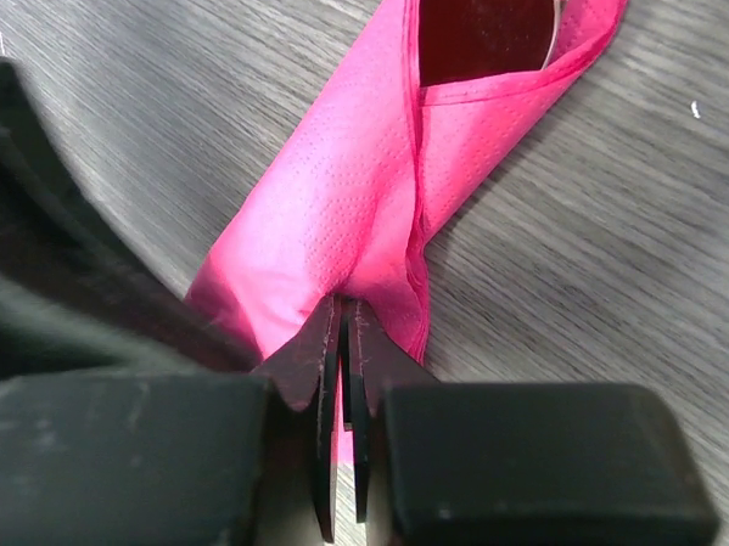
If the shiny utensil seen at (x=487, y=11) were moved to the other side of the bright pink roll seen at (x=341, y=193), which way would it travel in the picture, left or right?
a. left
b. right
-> a
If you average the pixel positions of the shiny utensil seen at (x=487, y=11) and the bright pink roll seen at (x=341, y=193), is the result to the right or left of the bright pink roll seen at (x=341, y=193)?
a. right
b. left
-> a
